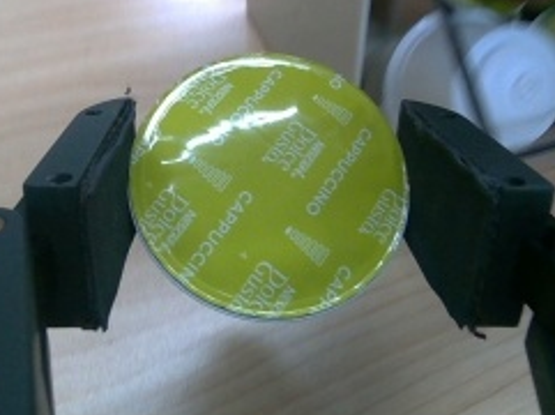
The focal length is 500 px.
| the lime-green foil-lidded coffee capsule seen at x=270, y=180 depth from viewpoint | 8.2 cm |
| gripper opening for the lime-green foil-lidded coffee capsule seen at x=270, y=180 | 4.7 cm |
